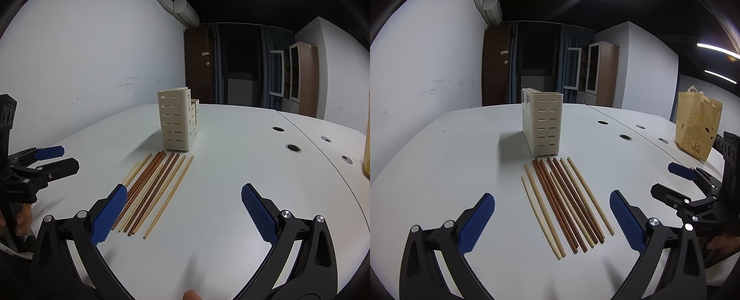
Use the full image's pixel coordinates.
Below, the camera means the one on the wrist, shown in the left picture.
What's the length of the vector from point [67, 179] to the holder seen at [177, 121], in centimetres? I get 34.5 cm.
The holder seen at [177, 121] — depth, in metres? Maybe 0.365 m.
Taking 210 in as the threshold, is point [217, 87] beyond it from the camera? nope
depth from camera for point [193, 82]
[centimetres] Its depth is about 241.7 cm.
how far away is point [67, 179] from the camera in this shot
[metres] I'd say 0.278 m.
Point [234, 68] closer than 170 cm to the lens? nope
